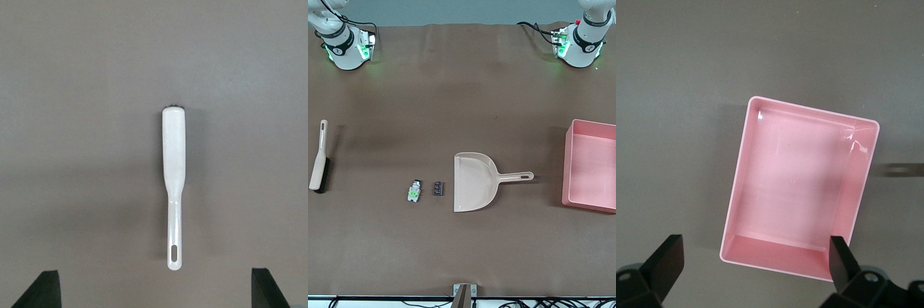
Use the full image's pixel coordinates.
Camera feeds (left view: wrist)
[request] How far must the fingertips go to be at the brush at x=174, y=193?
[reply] about 415 millimetres
